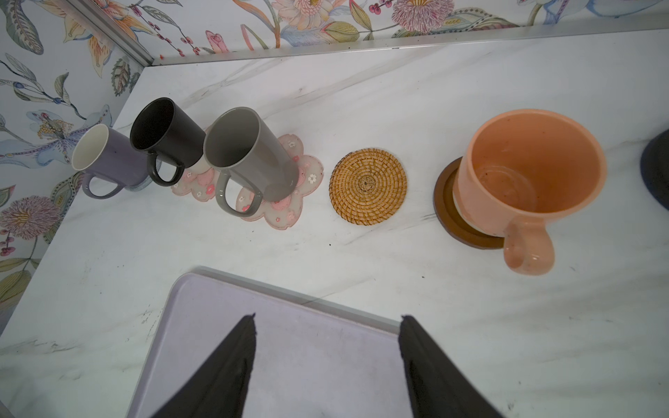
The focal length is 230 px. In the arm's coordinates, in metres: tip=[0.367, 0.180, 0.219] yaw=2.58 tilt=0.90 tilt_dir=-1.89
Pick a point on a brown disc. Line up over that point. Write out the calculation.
Brown disc: pixel (443, 195)
Where the gripper would land: (378, 316)
Error right in the image ≈ 0.089 m
Error up in the image ≈ 0.127 m
Image right, in the arm's axes = (cos(yaw), sin(yaw)) = (cos(2.58), sin(2.58)) = (-0.846, 0.533)
Image up, in the arm's axes = (-sin(yaw), cos(yaw)) = (-0.533, -0.846)
Move = error right · image right + error up · image up = 0.089 · (-0.846, 0.533) + 0.127 · (-0.533, -0.846) = (-0.143, -0.060) m
Target = tip + move = (0.367, 0.180) + (-0.143, -0.060) = (0.224, 0.120) m
Length of the move = √((-0.143)² + (-0.060)²) = 0.155 m
Lined up before moving (within 0.02 m)? 0.155 ≥ 0.02, so no
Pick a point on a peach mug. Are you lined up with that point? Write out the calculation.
Peach mug: pixel (524, 173)
Where the gripper would land: (378, 316)
Error right in the image ≈ 0.168 m
Error up in the image ≈ 0.133 m
Image right, in the arm's axes = (cos(yaw), sin(yaw)) = (cos(2.58), sin(2.58)) = (-0.846, 0.533)
Image up, in the arm's axes = (-sin(yaw), cos(yaw)) = (-0.533, -0.846)
Move = error right · image right + error up · image up = 0.168 · (-0.846, 0.533) + 0.133 · (-0.533, -0.846) = (-0.213, -0.023) m
Target = tip + move = (0.367, 0.180) + (-0.213, -0.023) = (0.154, 0.157) m
Length of the move = √((-0.213)² + (-0.023)²) = 0.214 m
Lined up (within 0.02 m)? 0.214 ≥ 0.02, so no
